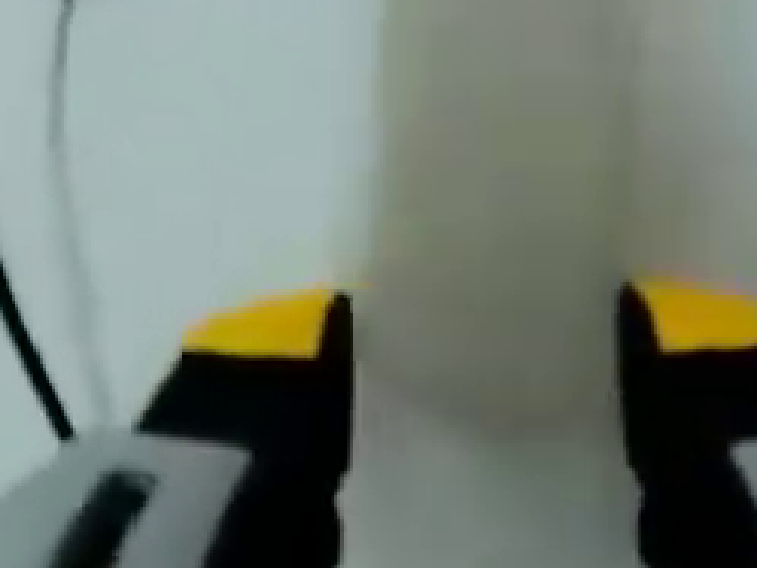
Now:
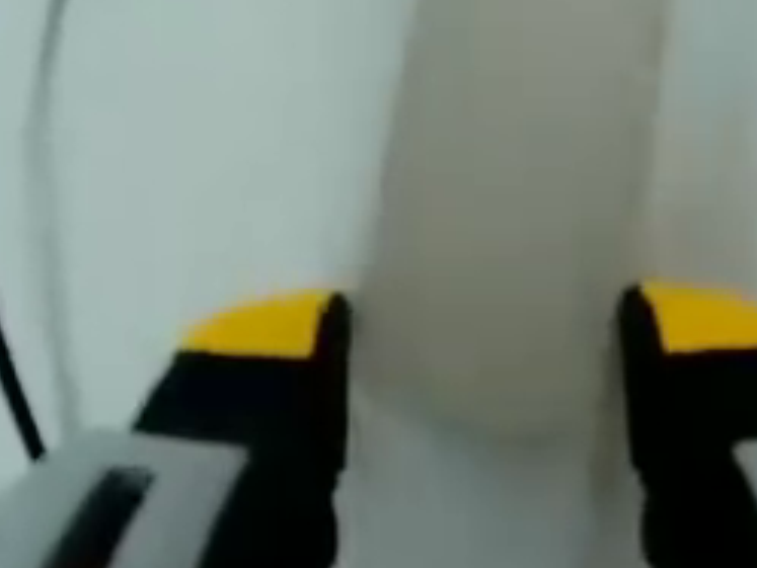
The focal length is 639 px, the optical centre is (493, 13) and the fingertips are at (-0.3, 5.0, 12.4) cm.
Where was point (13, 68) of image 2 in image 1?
[27, 84]
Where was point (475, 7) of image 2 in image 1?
[444, 6]
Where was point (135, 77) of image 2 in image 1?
[146, 86]
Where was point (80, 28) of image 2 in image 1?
[84, 39]
